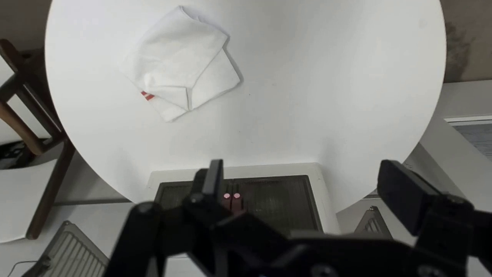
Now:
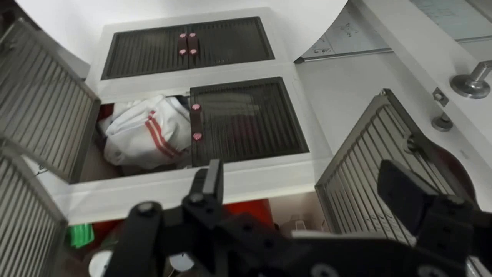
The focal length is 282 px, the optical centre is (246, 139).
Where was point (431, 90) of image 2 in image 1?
out of view
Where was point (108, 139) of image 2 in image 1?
out of view
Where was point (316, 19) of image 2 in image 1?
[369, 176]
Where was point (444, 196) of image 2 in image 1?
on the gripper
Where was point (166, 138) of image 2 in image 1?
out of view
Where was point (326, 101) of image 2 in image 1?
hidden
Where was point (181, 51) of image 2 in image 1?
hidden
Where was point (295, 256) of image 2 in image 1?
on the gripper
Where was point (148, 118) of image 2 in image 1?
out of view
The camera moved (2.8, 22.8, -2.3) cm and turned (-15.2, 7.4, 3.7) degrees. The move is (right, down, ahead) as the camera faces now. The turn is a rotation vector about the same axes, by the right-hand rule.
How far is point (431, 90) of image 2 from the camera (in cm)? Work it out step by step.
In image 1: out of view, so can't triangulate
Depth by eye ~ 87.1 cm
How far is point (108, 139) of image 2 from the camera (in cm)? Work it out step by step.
In image 1: out of view, so can't triangulate
Depth by eye ~ 60.6 cm
